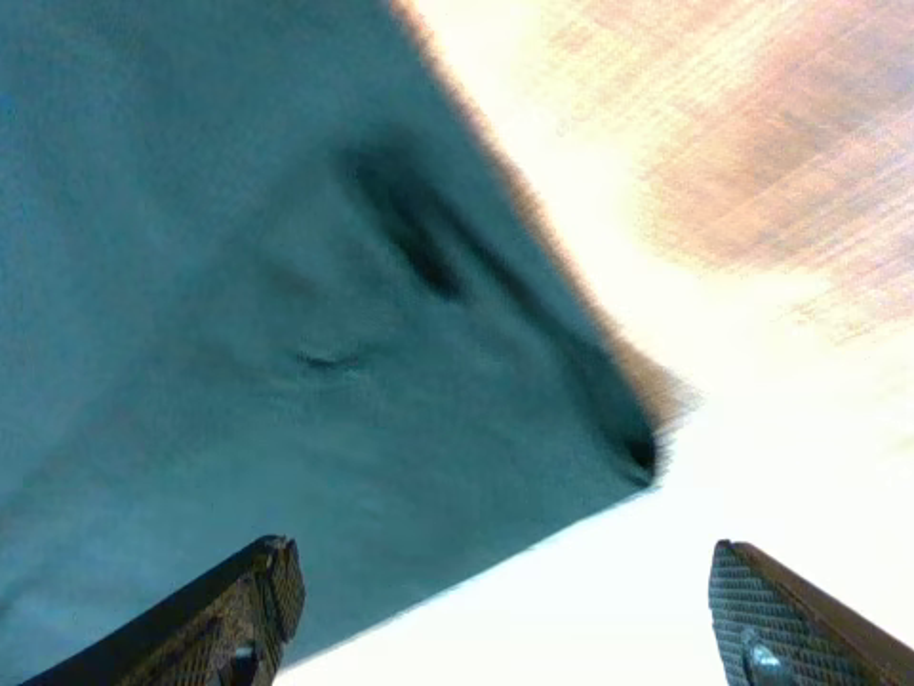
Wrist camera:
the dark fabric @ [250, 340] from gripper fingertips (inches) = 4.9
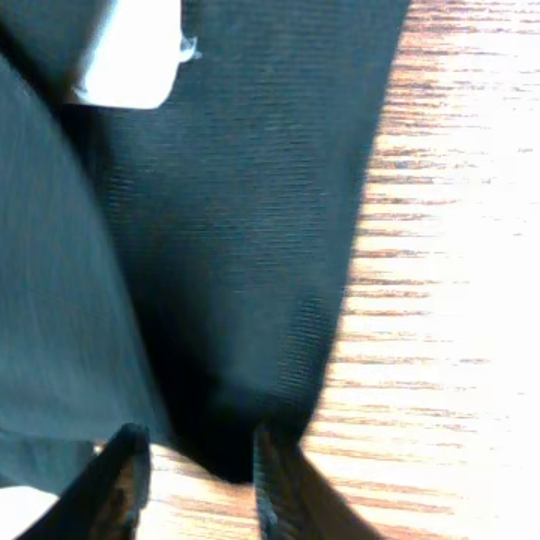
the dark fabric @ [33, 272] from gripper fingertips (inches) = 2.5
